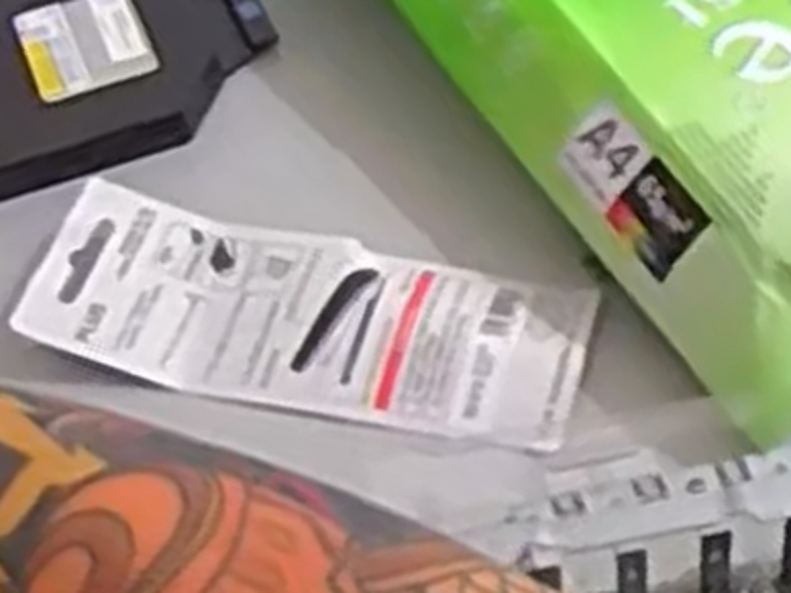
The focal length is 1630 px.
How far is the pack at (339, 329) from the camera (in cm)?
52.7
